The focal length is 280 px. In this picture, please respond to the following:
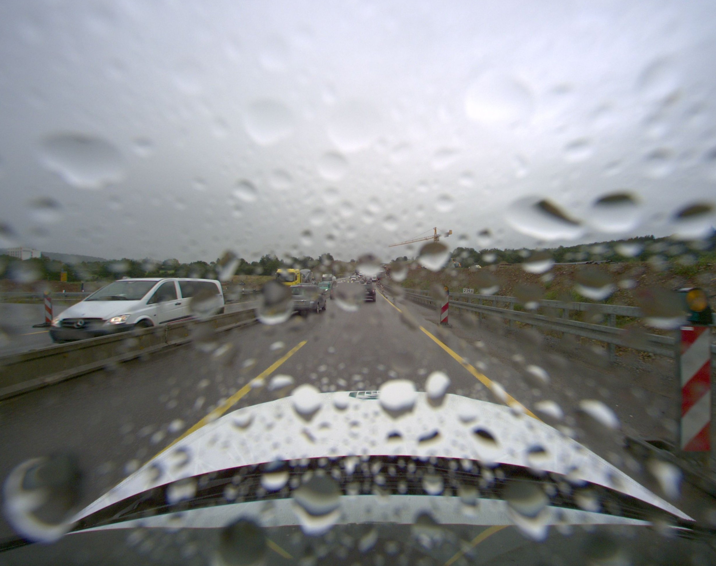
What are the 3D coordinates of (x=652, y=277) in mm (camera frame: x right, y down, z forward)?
(13162, -254, 12079)

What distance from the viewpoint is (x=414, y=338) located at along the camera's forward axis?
1046 centimetres

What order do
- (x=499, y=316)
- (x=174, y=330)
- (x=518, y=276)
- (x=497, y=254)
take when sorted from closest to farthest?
(x=174, y=330) < (x=499, y=316) < (x=497, y=254) < (x=518, y=276)

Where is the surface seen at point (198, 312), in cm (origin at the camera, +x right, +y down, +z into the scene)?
(-559, 101, 1007)

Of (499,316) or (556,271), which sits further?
(556,271)

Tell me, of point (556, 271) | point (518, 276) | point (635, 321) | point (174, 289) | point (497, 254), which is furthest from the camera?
point (518, 276)

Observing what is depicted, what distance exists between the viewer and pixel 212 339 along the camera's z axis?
29.7 feet

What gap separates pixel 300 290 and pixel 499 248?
10095 mm

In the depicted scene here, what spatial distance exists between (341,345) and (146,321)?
17.8 ft

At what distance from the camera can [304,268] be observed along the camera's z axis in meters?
14.3

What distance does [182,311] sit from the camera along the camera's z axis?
30.4ft

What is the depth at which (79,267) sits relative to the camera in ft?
42.0

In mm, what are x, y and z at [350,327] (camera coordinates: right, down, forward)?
(-272, 1615, 10349)

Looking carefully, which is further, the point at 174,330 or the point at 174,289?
the point at 174,289

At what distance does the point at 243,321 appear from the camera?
451 inches

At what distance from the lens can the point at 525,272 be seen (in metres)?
23.4

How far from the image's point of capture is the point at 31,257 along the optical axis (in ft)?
39.2

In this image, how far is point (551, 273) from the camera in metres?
19.8

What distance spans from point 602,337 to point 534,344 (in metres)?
5.24

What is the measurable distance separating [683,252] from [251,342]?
18362 mm

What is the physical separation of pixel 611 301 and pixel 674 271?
2.69m

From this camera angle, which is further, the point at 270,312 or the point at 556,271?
the point at 556,271

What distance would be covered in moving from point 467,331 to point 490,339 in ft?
7.24
